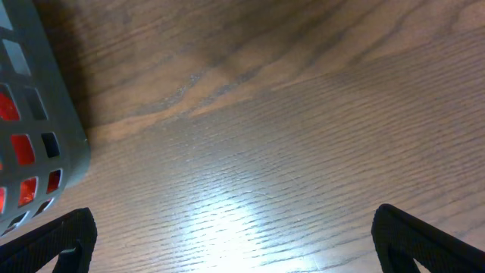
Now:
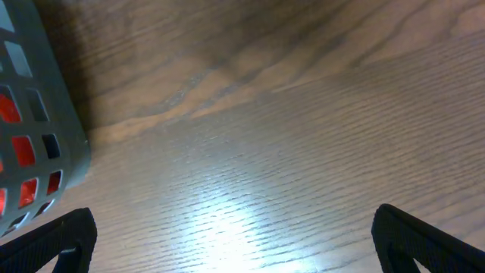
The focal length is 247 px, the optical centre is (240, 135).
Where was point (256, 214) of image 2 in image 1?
[256, 212]
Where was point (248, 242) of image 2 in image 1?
[248, 240]
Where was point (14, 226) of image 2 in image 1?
[14, 225]
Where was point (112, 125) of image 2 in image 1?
[112, 123]
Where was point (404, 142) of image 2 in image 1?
[404, 139]
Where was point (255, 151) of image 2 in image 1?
[255, 149]
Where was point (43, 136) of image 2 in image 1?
[42, 135]
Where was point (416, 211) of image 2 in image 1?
[416, 209]
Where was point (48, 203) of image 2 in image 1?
[47, 202]
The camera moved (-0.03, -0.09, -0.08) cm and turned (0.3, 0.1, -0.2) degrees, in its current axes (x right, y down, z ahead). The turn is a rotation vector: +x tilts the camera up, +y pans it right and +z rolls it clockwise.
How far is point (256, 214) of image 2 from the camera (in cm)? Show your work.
Same point in image 1: (256, 212)
Lens distortion: small
Corrected for the turn = (256, 212) rotated by (-0.3, -0.1, 0.2) degrees = (255, 213)
Disparity in x = 255 - 256 = -1 px, too small to triangulate
Depth by eye: about 22.3 cm
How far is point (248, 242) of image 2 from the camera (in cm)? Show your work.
Same point in image 1: (248, 240)
Lens distortion: small
Corrected for the turn = (248, 240) rotated by (-0.3, -0.1, 0.2) degrees = (247, 242)
Disparity in x = 247 - 248 = -1 px, too small to triangulate
Depth by eye: about 22.6 cm
